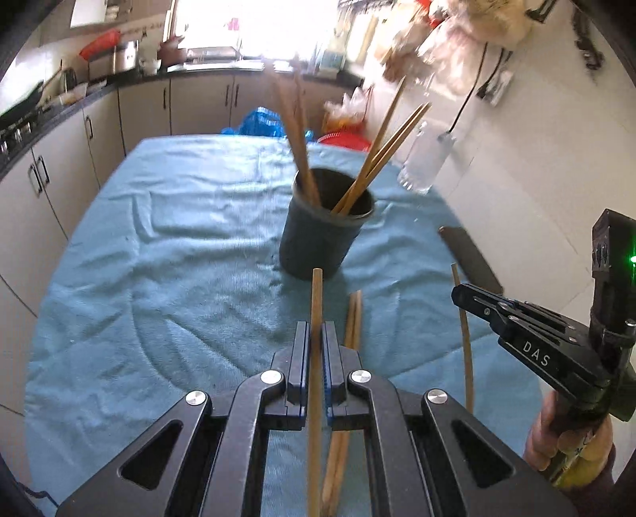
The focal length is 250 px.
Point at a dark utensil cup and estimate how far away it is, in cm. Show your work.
Position in the image: (318, 238)
Edges: (286, 218), (358, 233)
Apparent size = sqrt((358 - 286)^2 + (233 - 218)^2) = 74 px
True size: about 7.0 cm
Distance from the camera = focal length * true size / apparent size = 250 * 7.0 / 74 = 23.6 cm
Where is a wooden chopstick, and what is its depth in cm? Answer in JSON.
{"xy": [367, 166], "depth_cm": 22.3}
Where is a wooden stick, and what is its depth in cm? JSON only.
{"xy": [314, 411], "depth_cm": 10.9}
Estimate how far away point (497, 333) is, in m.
0.114
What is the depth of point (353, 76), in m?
1.177
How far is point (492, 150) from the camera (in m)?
0.460
